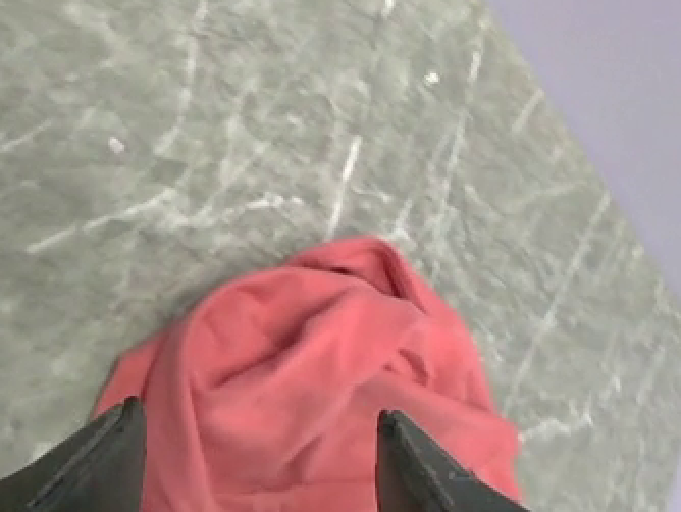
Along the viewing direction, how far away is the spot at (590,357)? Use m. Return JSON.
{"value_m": 0.738}
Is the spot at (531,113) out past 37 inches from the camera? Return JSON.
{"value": false}
